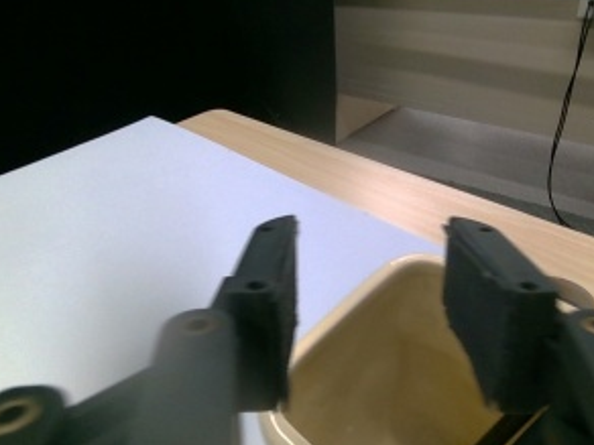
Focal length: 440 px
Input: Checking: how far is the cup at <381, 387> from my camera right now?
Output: 17.5 cm
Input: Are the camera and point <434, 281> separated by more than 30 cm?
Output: no
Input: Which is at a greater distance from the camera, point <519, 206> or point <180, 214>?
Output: point <519, 206>
